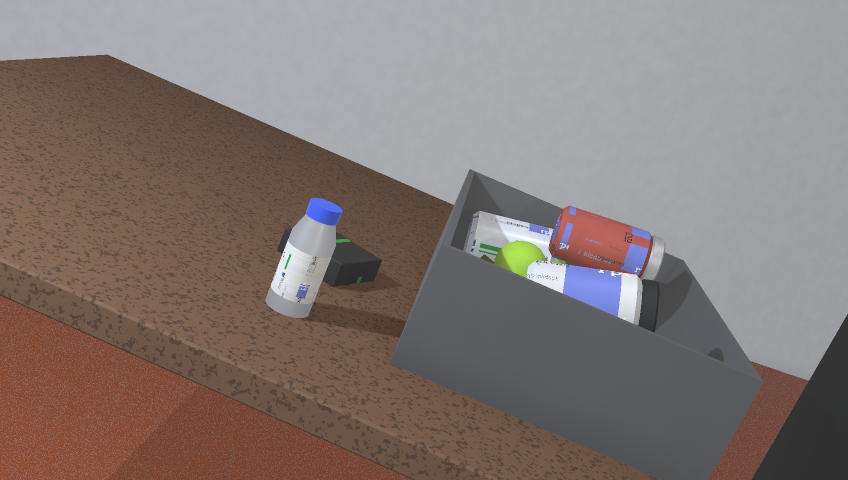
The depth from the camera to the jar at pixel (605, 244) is 1.009 m.
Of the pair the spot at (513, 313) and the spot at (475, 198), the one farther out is the spot at (475, 198).
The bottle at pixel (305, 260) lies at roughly 0.789 m from the camera.
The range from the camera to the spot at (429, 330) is 0.786 m.
